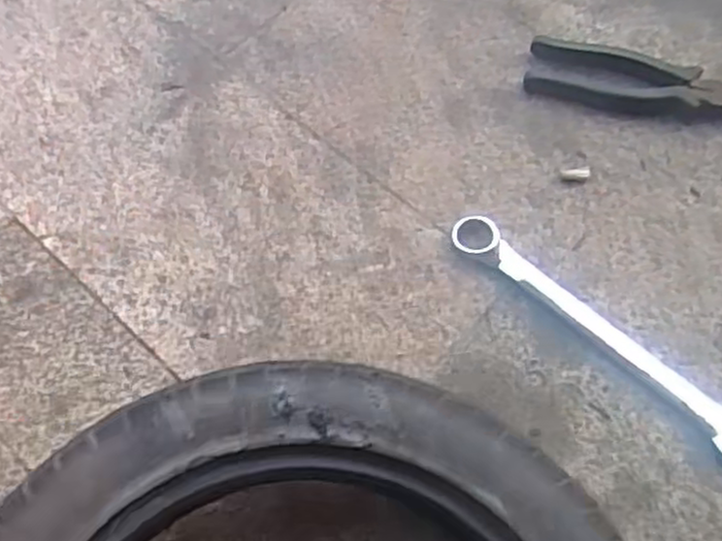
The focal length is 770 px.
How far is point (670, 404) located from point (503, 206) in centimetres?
17.3

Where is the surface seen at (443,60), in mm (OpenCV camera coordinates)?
(66, -168, 618)

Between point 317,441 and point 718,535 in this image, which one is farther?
point 718,535

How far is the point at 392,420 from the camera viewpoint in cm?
39.1

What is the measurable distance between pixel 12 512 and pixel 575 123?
46.0cm

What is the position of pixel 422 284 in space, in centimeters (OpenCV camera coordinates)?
(4.2, 1.0, 52.5)

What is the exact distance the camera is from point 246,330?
0.507 meters

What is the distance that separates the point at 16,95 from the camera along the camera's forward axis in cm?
59.2

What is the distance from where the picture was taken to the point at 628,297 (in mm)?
522

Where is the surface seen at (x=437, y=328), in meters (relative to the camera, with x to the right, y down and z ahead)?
(0.050, 0.038, 0.510)

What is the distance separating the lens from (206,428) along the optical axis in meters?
0.378

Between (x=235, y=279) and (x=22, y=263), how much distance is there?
0.148 meters

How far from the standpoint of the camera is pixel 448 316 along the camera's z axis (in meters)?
0.514

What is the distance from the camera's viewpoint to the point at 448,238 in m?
0.538

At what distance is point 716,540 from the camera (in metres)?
0.449

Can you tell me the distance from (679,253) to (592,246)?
0.200 feet

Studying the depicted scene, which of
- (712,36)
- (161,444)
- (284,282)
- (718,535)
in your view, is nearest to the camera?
(161,444)

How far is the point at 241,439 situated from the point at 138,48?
37.5 centimetres

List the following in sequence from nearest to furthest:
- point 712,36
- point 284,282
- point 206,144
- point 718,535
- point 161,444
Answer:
point 161,444 → point 718,535 → point 284,282 → point 206,144 → point 712,36

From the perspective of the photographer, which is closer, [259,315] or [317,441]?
[317,441]

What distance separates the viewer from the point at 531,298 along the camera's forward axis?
0.520 m

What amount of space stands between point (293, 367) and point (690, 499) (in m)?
0.252

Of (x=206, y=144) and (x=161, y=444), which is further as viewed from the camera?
(x=206, y=144)
